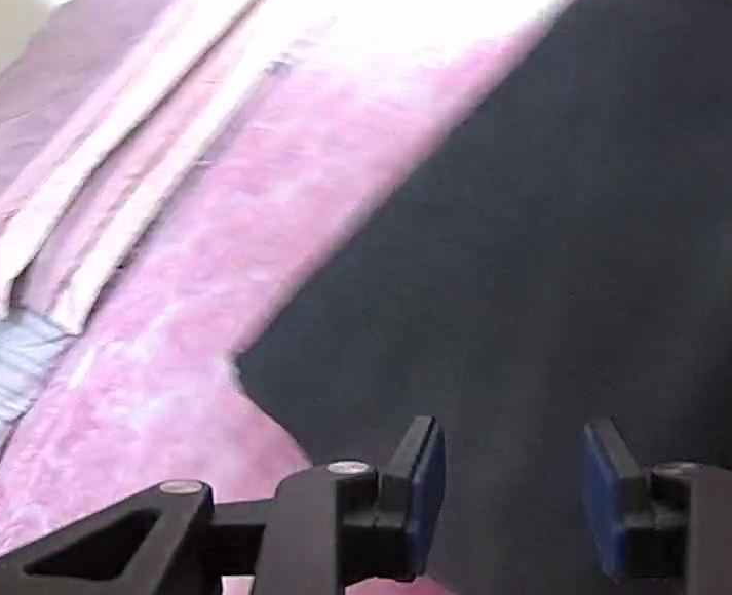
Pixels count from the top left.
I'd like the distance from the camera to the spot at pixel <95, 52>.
Seen from the camera, the spot at pixel <95, 52> lies at a depth of 900 mm.

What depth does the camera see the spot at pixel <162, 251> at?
The spot at pixel <162, 251> appears at a camera distance of 849 mm.

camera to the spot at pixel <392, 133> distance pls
From the lens, the spot at pixel <392, 133> is about 605 mm away.

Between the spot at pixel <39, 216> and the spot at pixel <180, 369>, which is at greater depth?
When the spot at pixel <39, 216> and the spot at pixel <180, 369> are compared by camera distance, the farther is the spot at pixel <39, 216>.

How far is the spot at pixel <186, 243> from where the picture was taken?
The spot at pixel <186, 243> has a depth from the camera of 799 mm.

